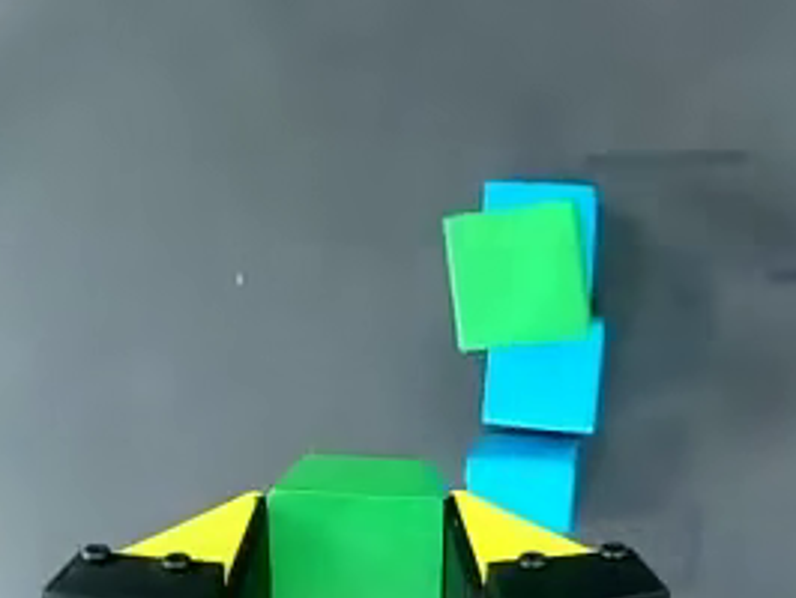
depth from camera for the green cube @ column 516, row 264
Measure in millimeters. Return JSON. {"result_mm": 134}
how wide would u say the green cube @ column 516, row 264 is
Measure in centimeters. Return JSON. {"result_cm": 2.8}
